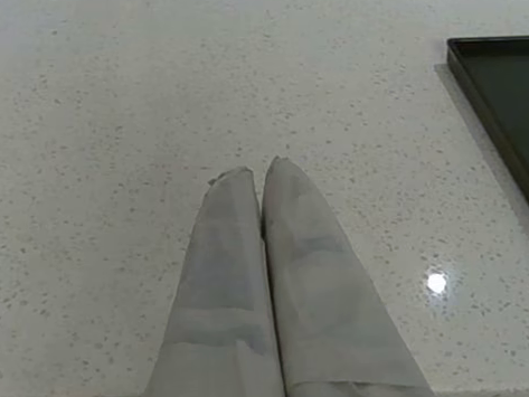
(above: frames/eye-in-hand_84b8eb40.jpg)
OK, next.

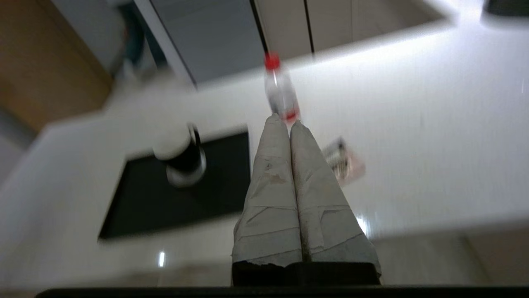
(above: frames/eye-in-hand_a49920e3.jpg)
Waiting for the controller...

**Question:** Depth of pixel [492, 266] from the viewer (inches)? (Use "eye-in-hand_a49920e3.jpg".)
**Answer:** 38 inches.

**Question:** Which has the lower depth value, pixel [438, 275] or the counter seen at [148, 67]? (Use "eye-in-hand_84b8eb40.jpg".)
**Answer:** Pixel [438, 275].

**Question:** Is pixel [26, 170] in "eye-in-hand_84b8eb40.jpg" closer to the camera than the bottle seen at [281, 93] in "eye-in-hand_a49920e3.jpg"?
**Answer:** Yep.

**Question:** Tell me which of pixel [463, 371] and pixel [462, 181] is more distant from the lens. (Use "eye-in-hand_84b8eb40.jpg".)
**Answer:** Pixel [462, 181].

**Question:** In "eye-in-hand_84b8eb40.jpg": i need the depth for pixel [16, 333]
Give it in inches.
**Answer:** 14 inches.

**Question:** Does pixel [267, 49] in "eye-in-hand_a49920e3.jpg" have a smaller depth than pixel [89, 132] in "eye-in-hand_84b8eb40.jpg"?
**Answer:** Nope.

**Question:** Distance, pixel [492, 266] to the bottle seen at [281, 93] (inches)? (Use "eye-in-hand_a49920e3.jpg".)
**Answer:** 41 inches.

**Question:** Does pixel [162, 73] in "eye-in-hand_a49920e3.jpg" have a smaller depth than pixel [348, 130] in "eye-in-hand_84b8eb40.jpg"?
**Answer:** Nope.

